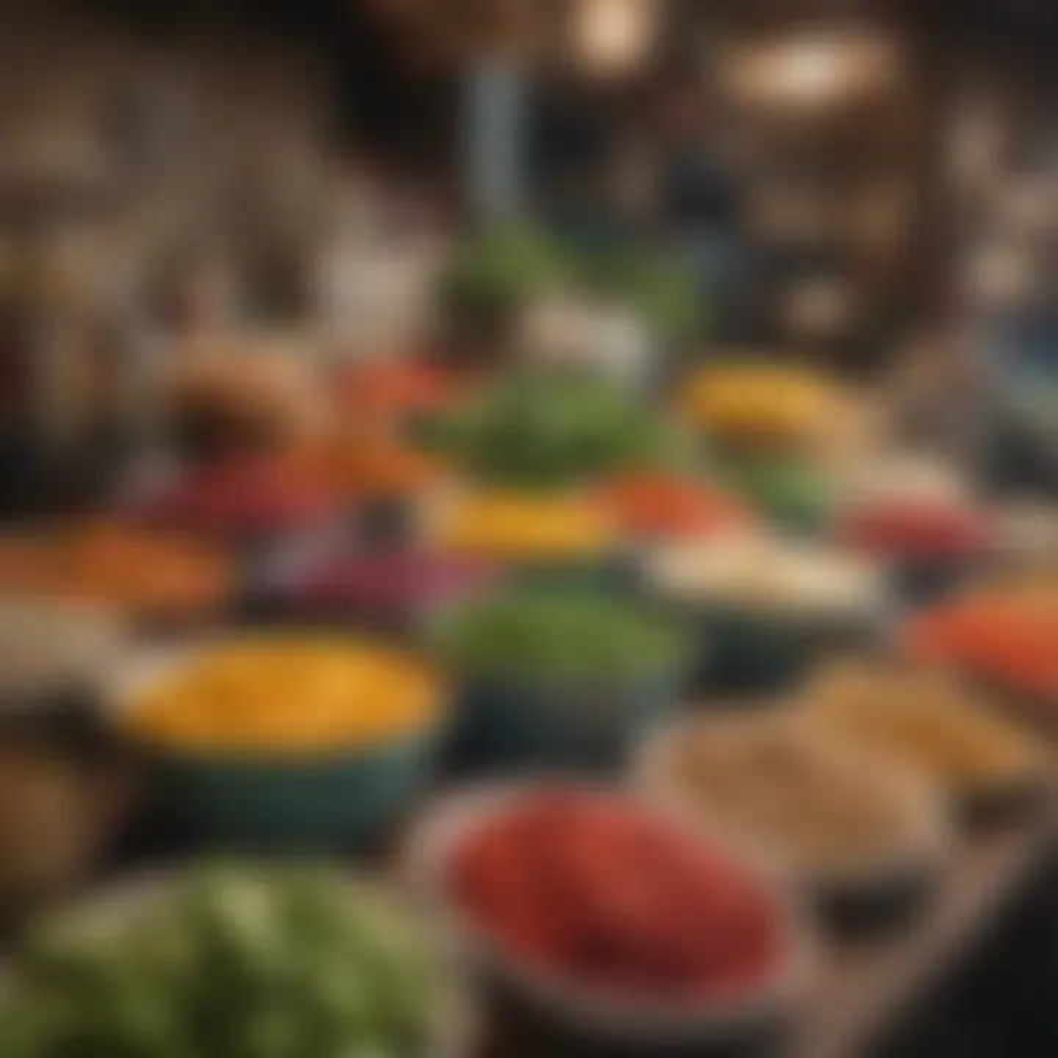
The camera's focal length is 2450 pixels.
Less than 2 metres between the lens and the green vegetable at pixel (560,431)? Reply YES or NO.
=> NO
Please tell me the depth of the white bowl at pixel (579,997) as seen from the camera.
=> 1.97 metres
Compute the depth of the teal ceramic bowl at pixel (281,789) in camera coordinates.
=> 2.16 metres
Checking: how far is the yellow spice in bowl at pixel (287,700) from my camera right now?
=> 2.30 metres
